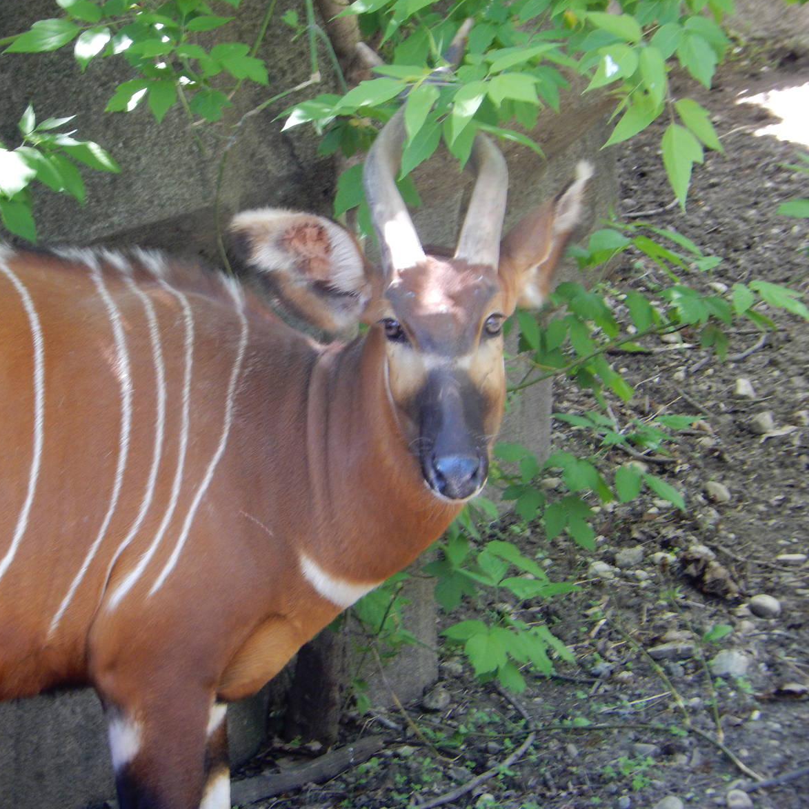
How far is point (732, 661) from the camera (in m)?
12.479
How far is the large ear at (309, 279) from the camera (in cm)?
1145.0
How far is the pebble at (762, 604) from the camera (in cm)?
1370.0
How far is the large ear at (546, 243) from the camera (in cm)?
1182.0
